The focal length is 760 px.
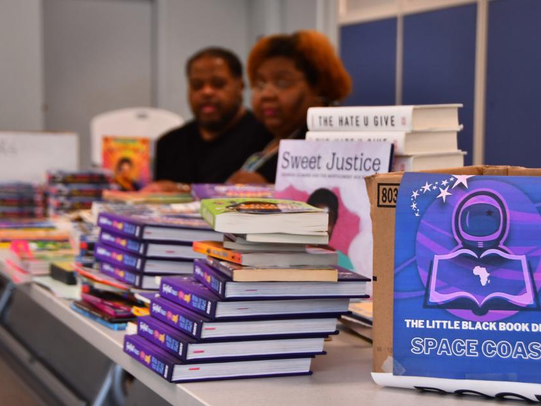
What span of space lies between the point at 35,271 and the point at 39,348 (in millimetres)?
1337

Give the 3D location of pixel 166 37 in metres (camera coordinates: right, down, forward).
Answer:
(-0.91, -1.45, 6.69)

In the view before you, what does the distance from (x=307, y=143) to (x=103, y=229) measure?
47 centimetres

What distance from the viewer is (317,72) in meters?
2.28

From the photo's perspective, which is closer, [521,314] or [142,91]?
[521,314]

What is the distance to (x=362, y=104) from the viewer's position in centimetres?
437

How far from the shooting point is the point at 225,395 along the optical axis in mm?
1008

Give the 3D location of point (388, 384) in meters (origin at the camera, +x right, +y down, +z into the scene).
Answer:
(0.16, 0.24, 1.01)

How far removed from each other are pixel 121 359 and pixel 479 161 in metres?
2.65

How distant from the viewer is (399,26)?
4064 mm

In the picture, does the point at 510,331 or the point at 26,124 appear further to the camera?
the point at 26,124

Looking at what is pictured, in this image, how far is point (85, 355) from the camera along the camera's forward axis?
8.79ft

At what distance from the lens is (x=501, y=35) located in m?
3.46

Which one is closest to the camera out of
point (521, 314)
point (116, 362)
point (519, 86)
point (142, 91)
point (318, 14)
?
point (521, 314)

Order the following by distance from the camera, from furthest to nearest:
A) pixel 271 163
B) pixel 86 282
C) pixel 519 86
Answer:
pixel 519 86 > pixel 271 163 > pixel 86 282

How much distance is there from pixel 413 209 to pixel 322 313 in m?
0.23

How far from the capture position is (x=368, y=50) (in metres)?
4.32

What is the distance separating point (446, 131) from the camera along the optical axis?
4.75 feet

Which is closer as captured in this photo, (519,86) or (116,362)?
(116,362)

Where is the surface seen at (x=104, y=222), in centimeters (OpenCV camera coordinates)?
(-34, 4, 157)

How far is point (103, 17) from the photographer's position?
6566mm

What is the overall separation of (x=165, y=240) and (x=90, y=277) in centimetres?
21

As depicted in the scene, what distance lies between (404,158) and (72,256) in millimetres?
996
